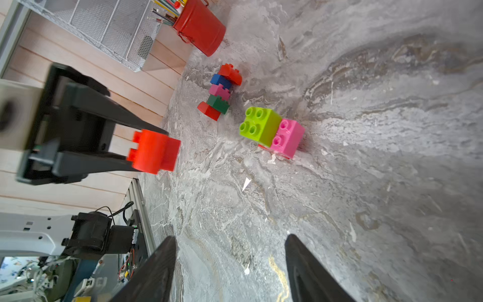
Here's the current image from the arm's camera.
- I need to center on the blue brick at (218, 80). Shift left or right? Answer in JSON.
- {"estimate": "left"}
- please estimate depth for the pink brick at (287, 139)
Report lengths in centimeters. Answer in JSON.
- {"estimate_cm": 16.2}
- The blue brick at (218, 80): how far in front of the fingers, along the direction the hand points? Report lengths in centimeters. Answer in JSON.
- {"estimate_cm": 29.2}
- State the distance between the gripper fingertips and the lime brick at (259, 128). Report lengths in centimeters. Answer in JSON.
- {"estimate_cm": 10.1}
